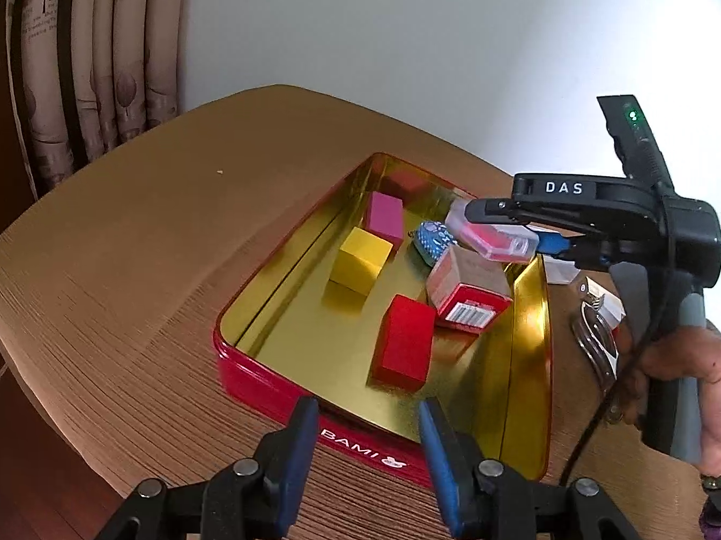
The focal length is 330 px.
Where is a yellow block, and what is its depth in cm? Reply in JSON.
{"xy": [362, 254], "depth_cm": 20.3}
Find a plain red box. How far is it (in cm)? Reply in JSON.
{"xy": [404, 344], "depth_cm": 19.1}
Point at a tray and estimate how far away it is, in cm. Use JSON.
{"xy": [297, 334], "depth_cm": 19.3}
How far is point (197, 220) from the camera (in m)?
0.226
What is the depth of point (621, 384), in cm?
15.7
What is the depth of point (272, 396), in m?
0.134
